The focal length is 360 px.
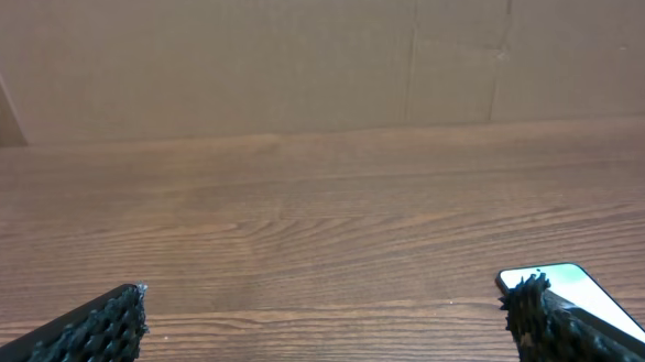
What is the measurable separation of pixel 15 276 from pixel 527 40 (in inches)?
28.81

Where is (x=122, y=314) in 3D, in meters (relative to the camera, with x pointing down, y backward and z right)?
(0.033, -0.087, -0.049)

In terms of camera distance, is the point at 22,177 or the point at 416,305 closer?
the point at 416,305

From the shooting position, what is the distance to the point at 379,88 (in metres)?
0.586

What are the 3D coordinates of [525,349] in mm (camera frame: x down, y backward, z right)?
(38, -82, 46)

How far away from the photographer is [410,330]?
27.6 centimetres

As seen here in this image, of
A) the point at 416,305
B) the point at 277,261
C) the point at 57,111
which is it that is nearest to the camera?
the point at 416,305

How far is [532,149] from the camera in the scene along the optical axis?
0.529 metres

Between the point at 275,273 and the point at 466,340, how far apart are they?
16.8 centimetres

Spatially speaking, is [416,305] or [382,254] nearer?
[416,305]

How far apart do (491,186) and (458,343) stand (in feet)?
0.787

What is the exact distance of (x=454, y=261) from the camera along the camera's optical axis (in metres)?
0.339

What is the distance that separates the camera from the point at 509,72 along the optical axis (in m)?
0.582

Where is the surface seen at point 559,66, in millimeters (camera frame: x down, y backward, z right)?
(-187, -582, 387)

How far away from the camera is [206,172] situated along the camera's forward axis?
51.0 centimetres

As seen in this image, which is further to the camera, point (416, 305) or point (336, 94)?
point (336, 94)

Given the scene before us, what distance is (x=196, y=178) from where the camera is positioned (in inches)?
19.37

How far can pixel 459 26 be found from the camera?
54.7 cm

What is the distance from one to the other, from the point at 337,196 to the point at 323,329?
0.623ft

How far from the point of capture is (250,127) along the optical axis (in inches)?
23.89

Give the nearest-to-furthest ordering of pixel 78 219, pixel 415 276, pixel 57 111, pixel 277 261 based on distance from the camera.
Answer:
1. pixel 415 276
2. pixel 277 261
3. pixel 78 219
4. pixel 57 111

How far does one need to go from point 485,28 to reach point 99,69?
0.606m

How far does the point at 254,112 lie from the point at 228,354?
41.3 centimetres
